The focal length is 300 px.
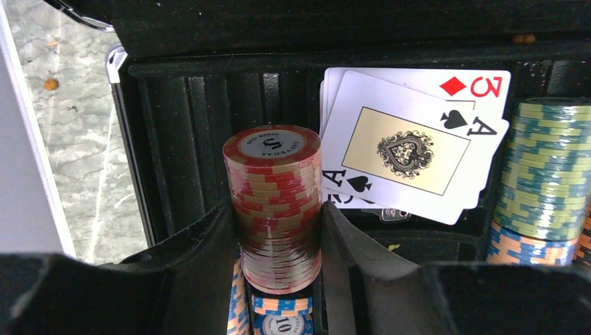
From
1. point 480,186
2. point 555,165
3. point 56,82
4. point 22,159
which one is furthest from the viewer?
point 22,159

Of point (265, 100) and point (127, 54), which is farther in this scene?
point (265, 100)

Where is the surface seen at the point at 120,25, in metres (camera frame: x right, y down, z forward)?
(-0.077, -0.064, 0.132)

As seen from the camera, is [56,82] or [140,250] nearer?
[56,82]

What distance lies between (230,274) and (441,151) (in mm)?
122

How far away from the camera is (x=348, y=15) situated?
0.420 ft

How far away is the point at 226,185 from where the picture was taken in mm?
190

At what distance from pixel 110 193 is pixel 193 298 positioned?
17.9 cm

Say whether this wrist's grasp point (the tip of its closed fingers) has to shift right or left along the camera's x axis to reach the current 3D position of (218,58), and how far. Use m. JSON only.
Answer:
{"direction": "left", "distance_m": 0.029}

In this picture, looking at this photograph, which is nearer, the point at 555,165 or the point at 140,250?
the point at 555,165

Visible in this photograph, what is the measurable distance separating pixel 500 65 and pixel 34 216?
33.1cm

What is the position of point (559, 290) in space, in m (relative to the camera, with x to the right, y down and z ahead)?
(0.029, 0.013, 0.032)

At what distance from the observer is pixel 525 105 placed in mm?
142

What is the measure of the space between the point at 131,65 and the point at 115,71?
0.039 ft

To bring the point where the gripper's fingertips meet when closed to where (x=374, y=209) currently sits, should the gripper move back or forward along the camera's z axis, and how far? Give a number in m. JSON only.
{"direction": "forward", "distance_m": 0.042}

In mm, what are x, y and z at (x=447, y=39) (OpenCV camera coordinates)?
(68, -58, 133)

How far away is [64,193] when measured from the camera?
21.4cm

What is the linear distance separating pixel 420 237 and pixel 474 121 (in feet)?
0.260

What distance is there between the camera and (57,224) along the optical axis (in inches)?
9.65

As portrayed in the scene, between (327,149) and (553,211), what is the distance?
114mm

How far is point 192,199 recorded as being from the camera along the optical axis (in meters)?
0.193

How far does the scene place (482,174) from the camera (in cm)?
16.0

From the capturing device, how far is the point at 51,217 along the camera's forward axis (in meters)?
0.245

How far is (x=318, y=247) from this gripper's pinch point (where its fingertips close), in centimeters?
2.8

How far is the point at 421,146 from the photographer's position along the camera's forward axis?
157mm

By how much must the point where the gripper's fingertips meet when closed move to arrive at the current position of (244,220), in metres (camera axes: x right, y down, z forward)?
(-0.014, 0.003, -0.027)

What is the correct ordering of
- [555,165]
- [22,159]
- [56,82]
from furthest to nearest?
[22,159] > [56,82] > [555,165]
